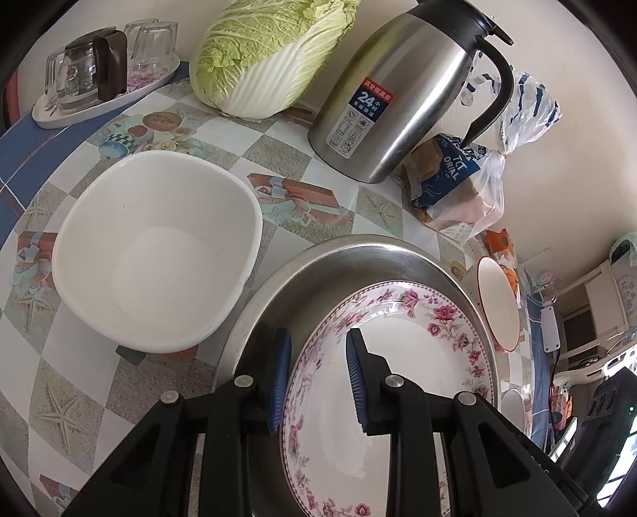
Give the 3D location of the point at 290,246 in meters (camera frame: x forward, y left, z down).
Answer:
(0.199, 0.023, -0.022)

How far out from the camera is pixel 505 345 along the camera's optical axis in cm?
18.8

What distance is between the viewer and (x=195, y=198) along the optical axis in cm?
13.5

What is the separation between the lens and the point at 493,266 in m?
0.242

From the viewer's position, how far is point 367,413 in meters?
0.070

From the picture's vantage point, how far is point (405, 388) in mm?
74

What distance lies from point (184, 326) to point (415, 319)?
0.162 meters

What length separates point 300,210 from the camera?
219 mm

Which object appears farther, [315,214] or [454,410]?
[315,214]

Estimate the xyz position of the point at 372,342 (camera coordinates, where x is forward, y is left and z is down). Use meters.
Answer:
(0.153, -0.036, 0.046)

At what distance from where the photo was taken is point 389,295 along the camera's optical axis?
15.3cm

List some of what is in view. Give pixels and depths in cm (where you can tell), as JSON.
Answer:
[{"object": "floral plate", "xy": [418, 358], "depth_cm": 16.6}, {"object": "cabbage", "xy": [271, 56]}, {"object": "white squarish bowl", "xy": [159, 259], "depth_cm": 14.7}, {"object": "steel thermos jug", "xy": [398, 92], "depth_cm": 18.1}, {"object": "round steel pan", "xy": [339, 259], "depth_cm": 14.2}]

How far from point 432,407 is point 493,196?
278 millimetres

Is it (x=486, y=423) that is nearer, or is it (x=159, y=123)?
(x=486, y=423)

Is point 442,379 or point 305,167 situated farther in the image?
point 305,167

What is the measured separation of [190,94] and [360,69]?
0.222 meters

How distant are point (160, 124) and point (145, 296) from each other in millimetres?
197

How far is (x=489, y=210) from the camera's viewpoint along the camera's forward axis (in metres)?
0.239
